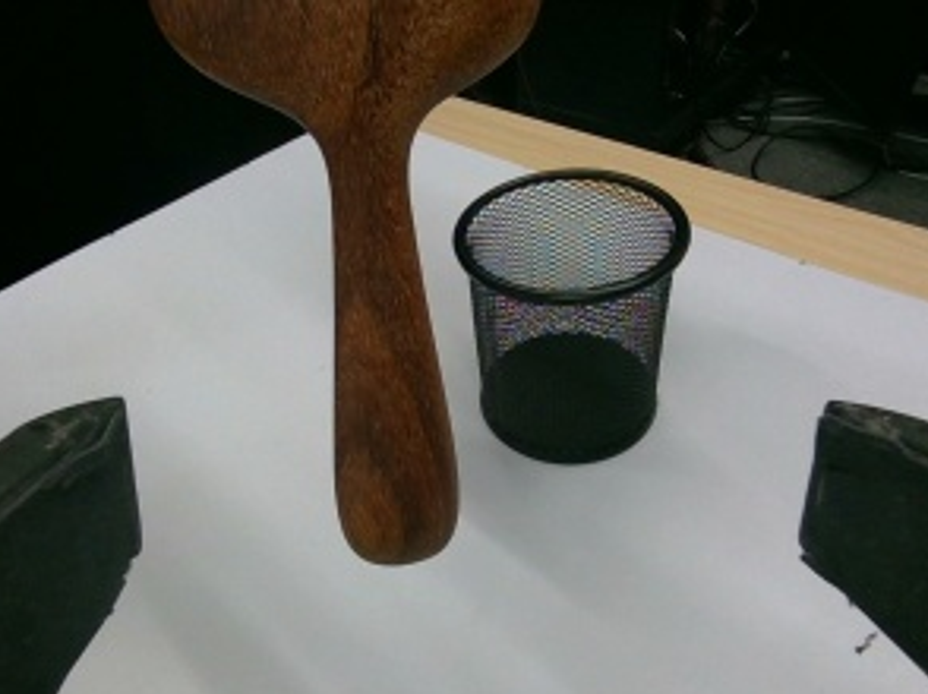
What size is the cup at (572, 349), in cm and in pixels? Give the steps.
True span ≈ 12.6 cm
Edge pixels: (572, 171), (572, 462)
Span in the image = 462 − 171 = 291 px
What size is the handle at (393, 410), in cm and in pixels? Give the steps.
True span ≈ 9.6 cm
Edge pixels: (383, 141), (399, 563)
Span in the image = √((399 − 383)² + (563 − 141)²) = 422 px
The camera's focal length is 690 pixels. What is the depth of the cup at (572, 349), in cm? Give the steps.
Distance from the camera = focal length × true span / span in the image = 690 × 12.6 / 291 = 29.9 cm
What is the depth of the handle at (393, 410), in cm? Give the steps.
Distance from the camera = focal length × true span / span in the image = 690 × 9.6 / 422 = 15.7 cm
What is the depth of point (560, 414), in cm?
28.8
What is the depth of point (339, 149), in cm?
13.4
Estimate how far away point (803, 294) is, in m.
0.360
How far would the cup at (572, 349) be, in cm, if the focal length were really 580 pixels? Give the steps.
Distance from the camera = focal length × true span / span in the image = 580 × 12.6 / 291 = 25.1 cm
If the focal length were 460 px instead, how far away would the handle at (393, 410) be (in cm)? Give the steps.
Distance from the camera = focal length × true span / span in the image = 460 × 9.6 / 422 = 10.5 cm
